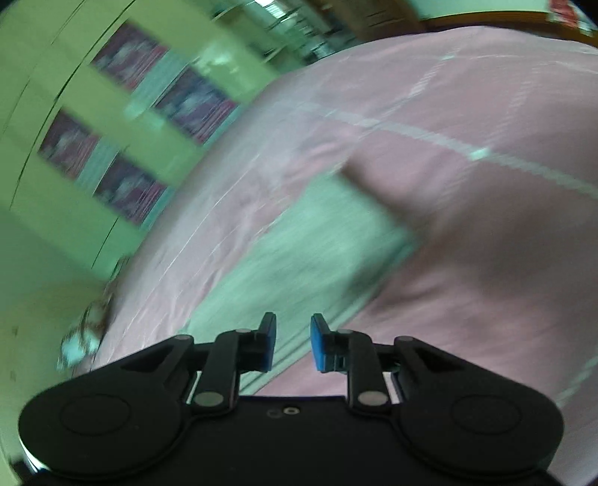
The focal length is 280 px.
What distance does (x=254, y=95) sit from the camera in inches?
67.43

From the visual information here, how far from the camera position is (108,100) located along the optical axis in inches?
54.79

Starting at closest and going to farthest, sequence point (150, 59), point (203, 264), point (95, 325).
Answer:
point (203, 264) → point (95, 325) → point (150, 59)

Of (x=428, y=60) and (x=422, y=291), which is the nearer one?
(x=422, y=291)

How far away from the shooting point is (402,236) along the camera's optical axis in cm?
20.1

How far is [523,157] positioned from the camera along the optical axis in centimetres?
14.6

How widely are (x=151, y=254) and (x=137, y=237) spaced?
48.47 inches

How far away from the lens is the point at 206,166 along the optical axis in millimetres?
1046

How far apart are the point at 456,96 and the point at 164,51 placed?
1925 mm

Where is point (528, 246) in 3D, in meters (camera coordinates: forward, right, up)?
(0.125, 0.141, 0.006)

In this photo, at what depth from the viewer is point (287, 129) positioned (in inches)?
21.49

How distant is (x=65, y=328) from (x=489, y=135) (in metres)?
2.03

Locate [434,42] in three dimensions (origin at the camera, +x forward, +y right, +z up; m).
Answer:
(0.314, 0.229, 0.344)

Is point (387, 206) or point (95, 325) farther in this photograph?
point (95, 325)

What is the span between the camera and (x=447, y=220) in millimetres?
181

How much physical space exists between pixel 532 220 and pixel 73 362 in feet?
5.25

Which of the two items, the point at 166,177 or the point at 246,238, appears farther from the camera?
the point at 166,177

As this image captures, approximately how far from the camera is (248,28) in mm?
1661

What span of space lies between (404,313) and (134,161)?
203.3 cm

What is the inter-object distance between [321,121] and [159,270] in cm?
57.4

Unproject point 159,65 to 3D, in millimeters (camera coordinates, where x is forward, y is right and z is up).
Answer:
(1402, -882, 1258)

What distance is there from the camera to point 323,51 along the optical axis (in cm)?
317.8

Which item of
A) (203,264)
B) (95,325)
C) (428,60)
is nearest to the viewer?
(428,60)
